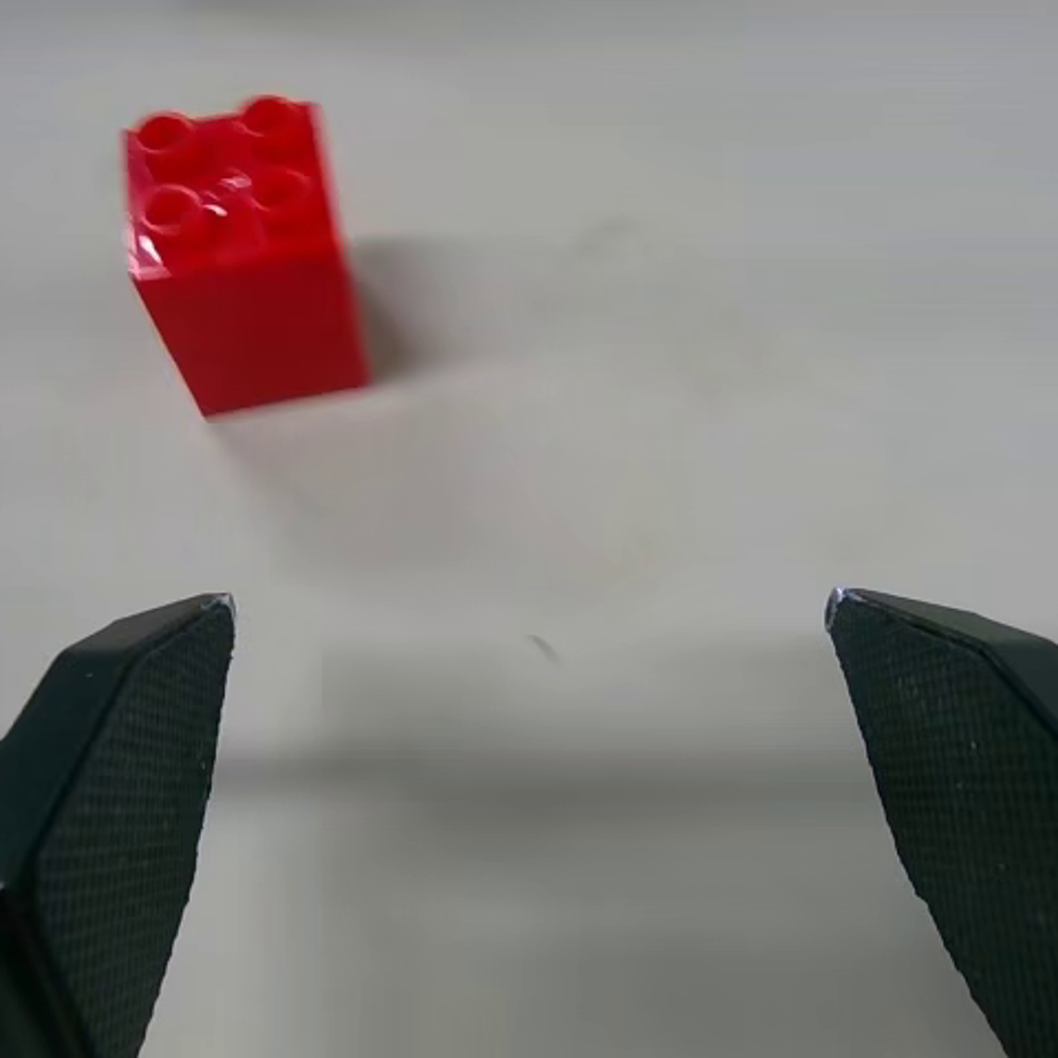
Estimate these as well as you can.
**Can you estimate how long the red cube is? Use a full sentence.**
The real-world length of the red cube comes to approximately 2 inches.

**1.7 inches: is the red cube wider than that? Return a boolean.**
False

